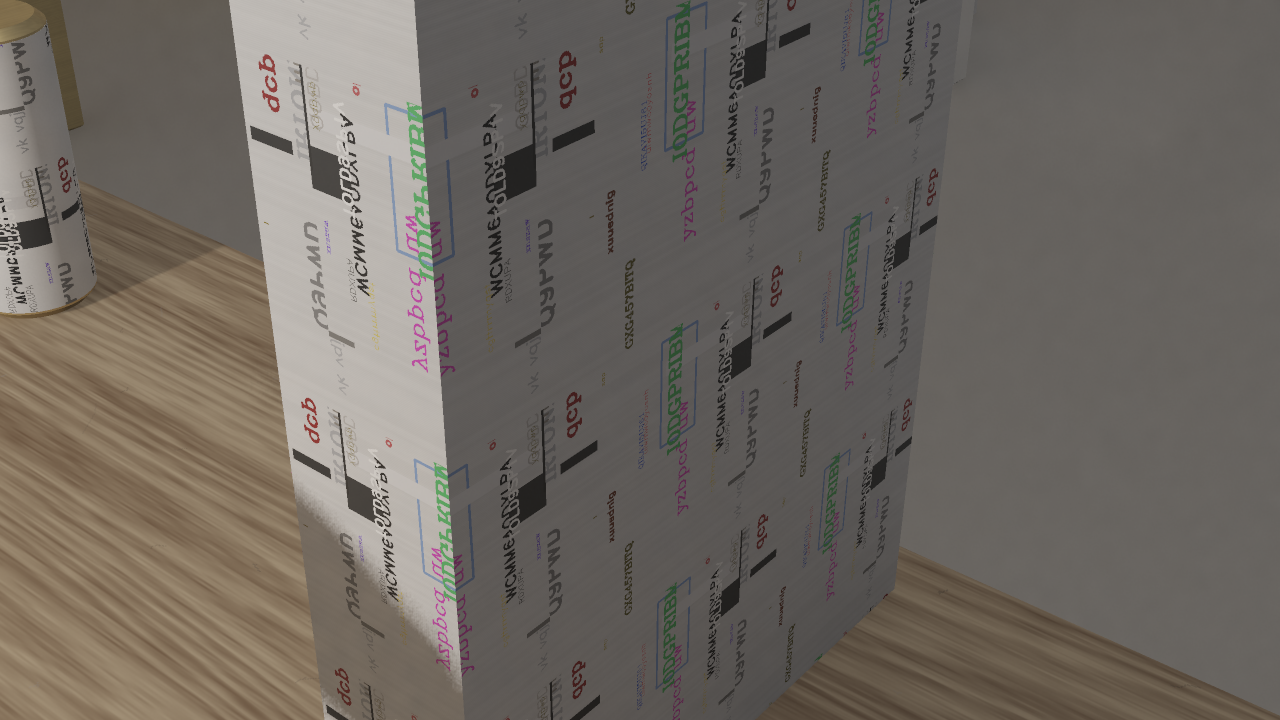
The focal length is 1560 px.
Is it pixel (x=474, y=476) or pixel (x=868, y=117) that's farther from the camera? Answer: pixel (x=868, y=117)
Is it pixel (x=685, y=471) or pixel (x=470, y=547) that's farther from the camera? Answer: pixel (x=685, y=471)
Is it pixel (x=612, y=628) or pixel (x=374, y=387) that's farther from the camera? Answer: pixel (x=612, y=628)
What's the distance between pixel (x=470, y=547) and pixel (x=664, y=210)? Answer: 9 cm
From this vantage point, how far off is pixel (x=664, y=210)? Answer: 36 cm
